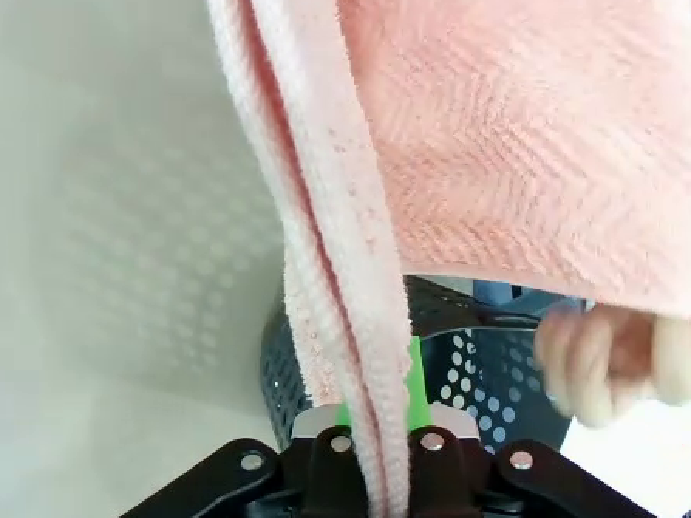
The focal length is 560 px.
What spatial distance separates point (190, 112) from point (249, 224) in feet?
0.36

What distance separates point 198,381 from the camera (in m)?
0.51

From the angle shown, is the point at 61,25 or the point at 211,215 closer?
the point at 61,25

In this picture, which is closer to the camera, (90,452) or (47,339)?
(47,339)

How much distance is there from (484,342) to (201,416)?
0.28 meters

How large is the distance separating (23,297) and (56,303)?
3.0 cm

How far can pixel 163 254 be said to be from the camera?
46.2cm

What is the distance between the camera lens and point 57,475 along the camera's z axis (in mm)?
480

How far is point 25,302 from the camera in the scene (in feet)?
1.39

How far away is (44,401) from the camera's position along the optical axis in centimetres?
45.4

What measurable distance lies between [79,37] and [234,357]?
1.034 ft

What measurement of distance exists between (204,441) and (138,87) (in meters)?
0.34

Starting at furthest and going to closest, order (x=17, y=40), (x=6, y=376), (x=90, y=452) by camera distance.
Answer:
(x=90, y=452), (x=6, y=376), (x=17, y=40)

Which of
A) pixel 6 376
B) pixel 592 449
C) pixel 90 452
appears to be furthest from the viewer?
pixel 592 449

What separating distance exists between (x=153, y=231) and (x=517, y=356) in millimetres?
334

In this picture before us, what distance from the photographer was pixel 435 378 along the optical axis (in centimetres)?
58.8

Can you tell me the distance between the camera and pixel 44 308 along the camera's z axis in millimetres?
433

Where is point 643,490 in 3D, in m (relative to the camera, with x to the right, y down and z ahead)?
(0.608, 0.486, 0.971)

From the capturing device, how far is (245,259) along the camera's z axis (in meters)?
0.49

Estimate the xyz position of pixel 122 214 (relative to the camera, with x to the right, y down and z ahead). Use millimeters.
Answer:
(-185, -36, 438)

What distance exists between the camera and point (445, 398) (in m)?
0.57

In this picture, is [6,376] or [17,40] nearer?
[17,40]

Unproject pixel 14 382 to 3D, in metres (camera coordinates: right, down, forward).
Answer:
(-0.300, 0.115, 0.439)
